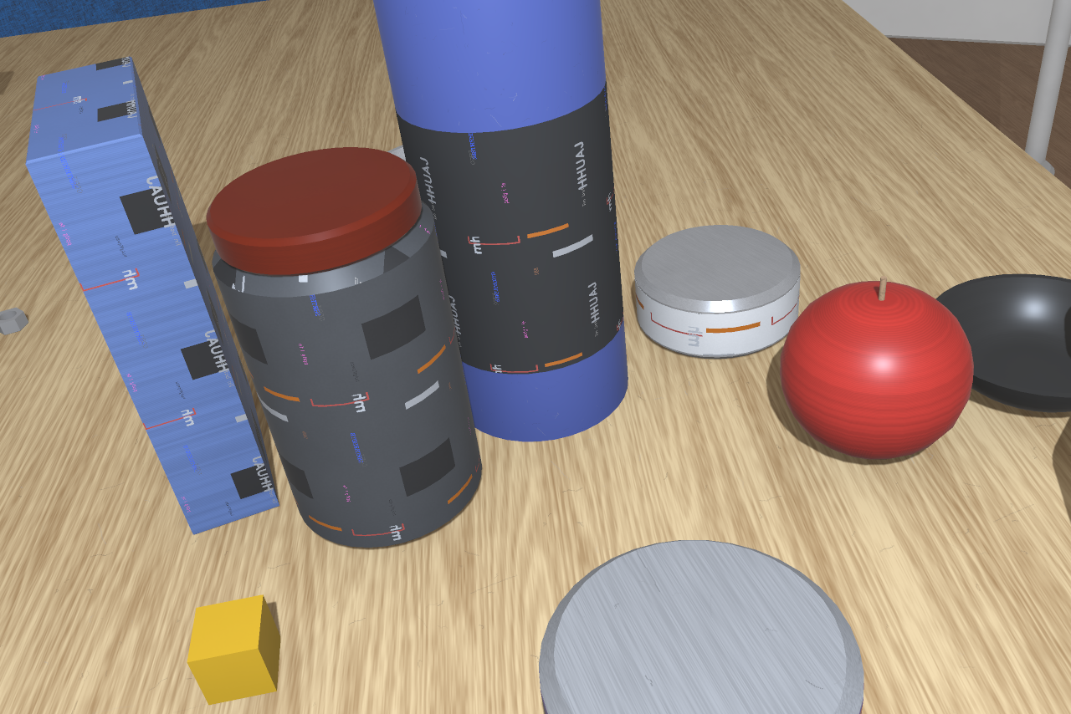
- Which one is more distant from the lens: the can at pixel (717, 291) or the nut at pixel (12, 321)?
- the nut
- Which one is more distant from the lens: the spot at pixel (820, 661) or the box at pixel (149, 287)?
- the box at pixel (149, 287)
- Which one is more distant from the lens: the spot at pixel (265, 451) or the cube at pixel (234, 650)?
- the spot at pixel (265, 451)
